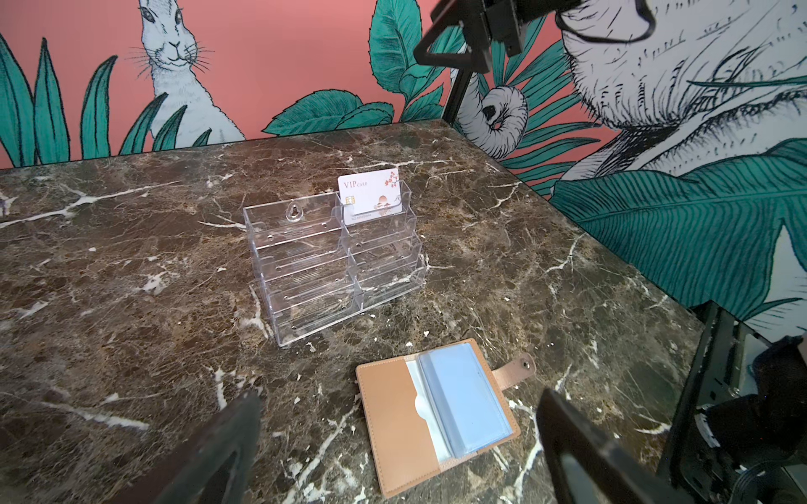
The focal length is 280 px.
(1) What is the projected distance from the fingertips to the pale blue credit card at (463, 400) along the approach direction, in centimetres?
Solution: approximately 14.0 centimetres
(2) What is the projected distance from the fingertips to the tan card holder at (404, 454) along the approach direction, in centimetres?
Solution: approximately 9.0 centimetres
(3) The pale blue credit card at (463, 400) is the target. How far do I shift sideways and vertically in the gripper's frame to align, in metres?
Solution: 0.077 metres to the right, 0.190 metres down
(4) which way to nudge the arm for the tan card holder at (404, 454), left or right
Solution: right
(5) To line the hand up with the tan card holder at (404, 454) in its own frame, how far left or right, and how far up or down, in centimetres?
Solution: 1.1 centimetres to the right, 19.2 centimetres down
